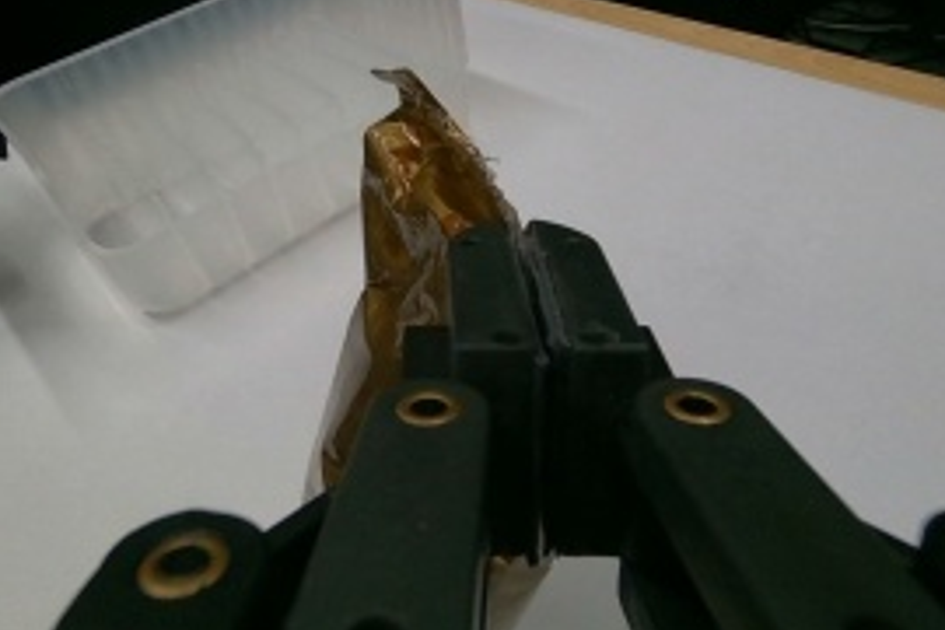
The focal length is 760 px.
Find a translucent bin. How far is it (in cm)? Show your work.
Pixel: (183, 134)
Edges: (62, 211), (456, 14)
Size in the image = sqrt((456 - 62)^2 + (211 - 14)^2) = 441 px
True size ≈ 25.0 cm
Depth = focal length * true size / size in the image = 760 * 25.0 / 441 = 43.1 cm
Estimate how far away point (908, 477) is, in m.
0.253
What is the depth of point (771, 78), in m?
0.459
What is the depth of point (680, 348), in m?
0.309
